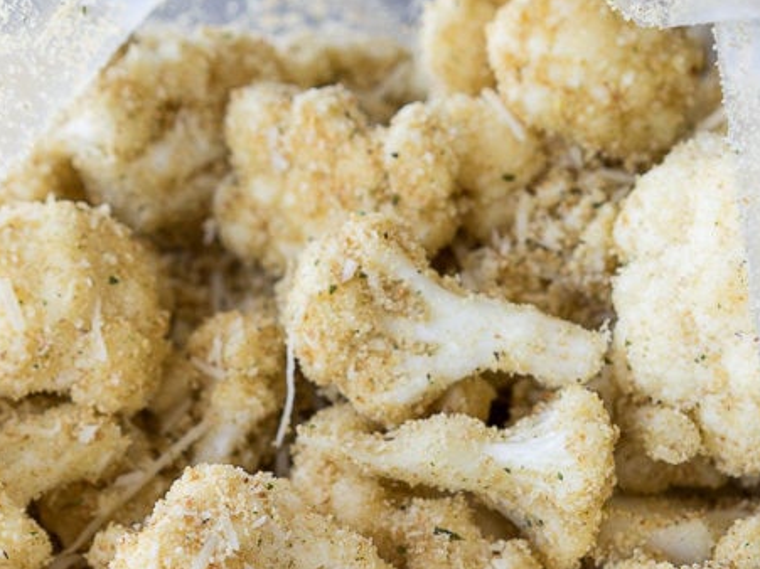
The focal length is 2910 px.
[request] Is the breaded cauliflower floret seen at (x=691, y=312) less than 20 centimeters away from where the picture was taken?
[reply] no
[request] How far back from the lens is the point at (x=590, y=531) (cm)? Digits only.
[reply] 48.6
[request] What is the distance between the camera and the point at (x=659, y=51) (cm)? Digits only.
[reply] 51.3
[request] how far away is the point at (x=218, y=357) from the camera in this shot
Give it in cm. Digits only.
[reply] 51.2
